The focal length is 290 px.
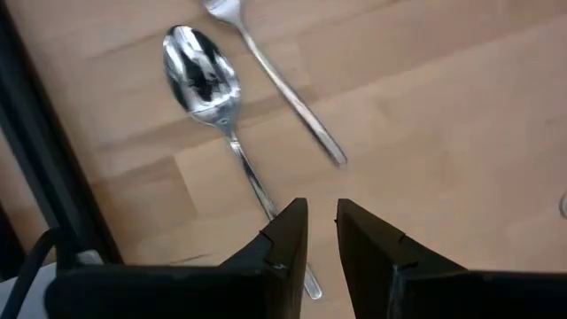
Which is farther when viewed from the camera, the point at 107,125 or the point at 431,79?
the point at 431,79

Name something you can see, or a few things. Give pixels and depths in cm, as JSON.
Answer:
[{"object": "spoon", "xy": [202, 74], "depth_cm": 17.9}, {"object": "fork", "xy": [269, 70], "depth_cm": 19.6}]

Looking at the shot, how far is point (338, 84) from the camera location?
0.666ft

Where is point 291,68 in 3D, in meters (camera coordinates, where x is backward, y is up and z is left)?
(-0.199, 0.065, -0.003)

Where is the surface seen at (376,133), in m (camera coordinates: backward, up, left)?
(-0.209, 0.021, -0.066)

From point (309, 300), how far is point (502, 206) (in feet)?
0.552

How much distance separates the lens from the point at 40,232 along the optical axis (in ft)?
0.625

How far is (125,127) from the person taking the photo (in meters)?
0.191

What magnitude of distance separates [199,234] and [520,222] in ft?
0.818

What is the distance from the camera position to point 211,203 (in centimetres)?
20.1

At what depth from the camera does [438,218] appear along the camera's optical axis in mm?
219

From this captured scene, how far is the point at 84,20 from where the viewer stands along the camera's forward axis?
0.182 m

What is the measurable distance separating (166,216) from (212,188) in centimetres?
3.7

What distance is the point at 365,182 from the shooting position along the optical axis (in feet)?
0.692

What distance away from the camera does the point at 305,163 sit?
0.205 metres

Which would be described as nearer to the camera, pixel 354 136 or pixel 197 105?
pixel 197 105

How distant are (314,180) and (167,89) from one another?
11.8 cm
